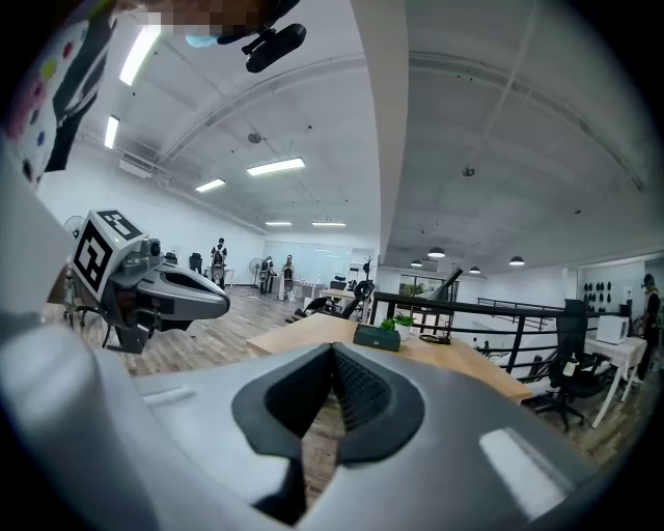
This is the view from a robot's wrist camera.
[request] I'd like to know the distance between the surface at <233, 350> and the surface at <319, 346>.
[reply] 226 cm.
[request] If I'm looking through this camera, how far away is the surface at <294, 379>?
[reply] 7 cm.
[request] please estimate depth for the surface at <191, 301>
[reply] 13 cm.
[request] What distance separates the surface at <294, 379> from the surface at <214, 150>?
[reply] 495 cm.
[request] Estimate the camera's range to the surface at <319, 346>.
[reply] 10 cm.
[request] farther from camera: the surface at <322, 147> or the surface at <297, 301>?
[reply] The surface at <297, 301>.
[request] The surface at <214, 150> further away than the surface at <233, 350>?
[reply] Yes.
[request] What's the spatial distance between the surface at <297, 301> and the surface at <191, 301>?
[reply] 541 cm.
